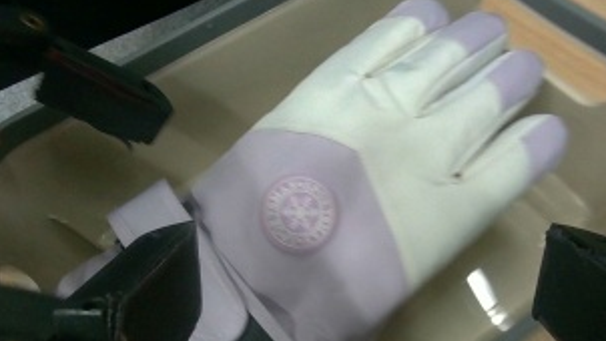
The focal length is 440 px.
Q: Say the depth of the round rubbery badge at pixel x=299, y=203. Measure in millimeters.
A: 165 mm, roughly.
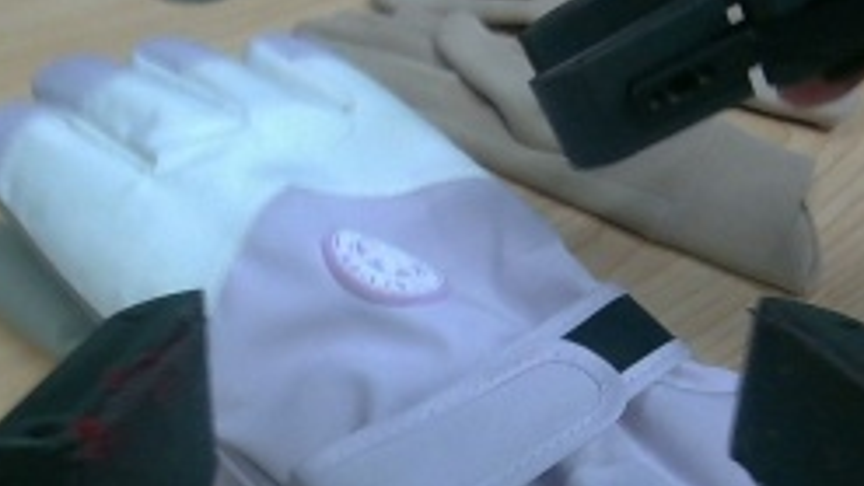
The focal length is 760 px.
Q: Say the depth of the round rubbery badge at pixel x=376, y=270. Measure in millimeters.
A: 167 mm, roughly.
